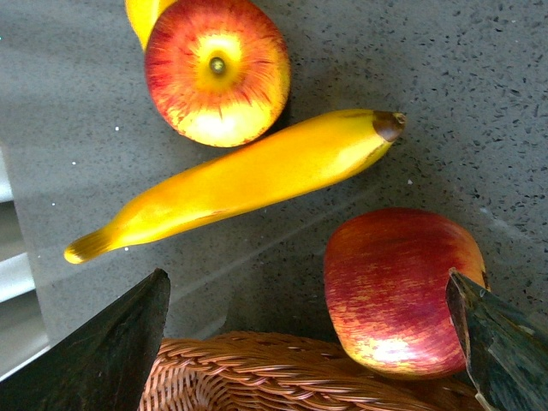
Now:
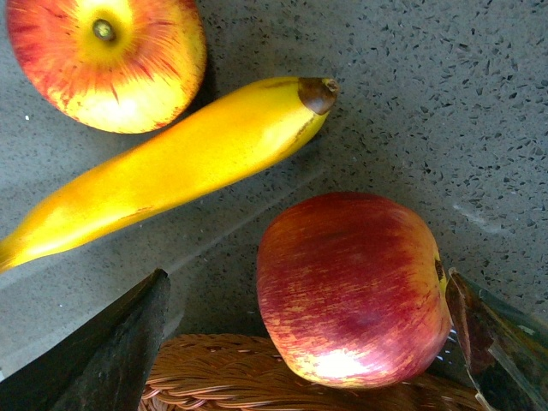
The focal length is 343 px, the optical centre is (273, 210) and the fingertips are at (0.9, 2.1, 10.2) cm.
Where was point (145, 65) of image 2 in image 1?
[246, 93]
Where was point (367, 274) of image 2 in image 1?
[425, 273]
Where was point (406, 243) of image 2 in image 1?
[459, 252]
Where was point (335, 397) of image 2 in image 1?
[385, 382]
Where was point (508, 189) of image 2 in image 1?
out of view
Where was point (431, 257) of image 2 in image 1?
[479, 267]
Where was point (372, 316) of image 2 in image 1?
[427, 308]
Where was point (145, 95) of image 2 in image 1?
[243, 116]
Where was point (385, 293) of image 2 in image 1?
[440, 290]
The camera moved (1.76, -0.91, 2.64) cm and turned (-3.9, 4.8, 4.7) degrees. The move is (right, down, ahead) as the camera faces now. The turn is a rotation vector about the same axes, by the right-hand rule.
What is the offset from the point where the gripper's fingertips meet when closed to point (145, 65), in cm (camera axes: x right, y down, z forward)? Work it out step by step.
In image 1: (246, 93)
Lens distortion: small
Without the rotation = (246, 93) rotated by (3.9, -4.8, -4.7) degrees = (205, 69)
Disparity in x = 205 - 145 = 60 px
Pixels from centre = 205 - 273 = -68 px
Depth = (focal length · move right - pixels from centre · move ahead) / disparity = (343 · 1.76 - (-68) · 2.64) / 60 = (603.68 - (-179.52)) / 60 = 783.2 / 60 = 13.1 cm
Right of the camera = (x - centre x) · depth / focal length = (145 - 273) · 13.1 / 343 = -4.9 cm
Down from the camera = (y - centre y) · depth / focal length = (65 - 210) · 13.1 / 343 = -5.5 cm
From the fingertips = (right, down, depth) - fingertips = (-4.9, -5.5, 13.1) - (0.9, 2.1, 10.2) = (-5.8, -7.6, 2.9) cm
Between the fingers? no
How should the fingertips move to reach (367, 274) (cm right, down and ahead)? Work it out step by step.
In image 1: (425, 273)
Lens distortion: small
Without the rotation = (425, 273) rotated by (3.9, -4.8, -4.7) degrees = (394, 237)
Disparity in y = 237 - 274 = -37 px
Pixels from centre = 237 - 210 = 27 px
Depth = (focal length · move down - pixels from centre · move ahead) / disparity = (343 · (-0.91) - 27 · 2.64) / (-37) = (-312.13 - 71.28) / (-37) = -383.41 / (-37) = 10.4 cm
Right of the camera = (x - centre x) · depth / focal length = (367 - 273) · 10.4 / 343 = 2.9 cm
Down from the camera = (y - centre y) · depth / focal length = (274 - 210) · 10.4 / 343 = 1.9 cm
From the fingertips = (right, down, depth) - fingertips = (2.9, 1.9, 10.4) - (0.9, 2.1, 10.2) = (2.0, -0.2, 0.2) cm
Between the fingers? yes
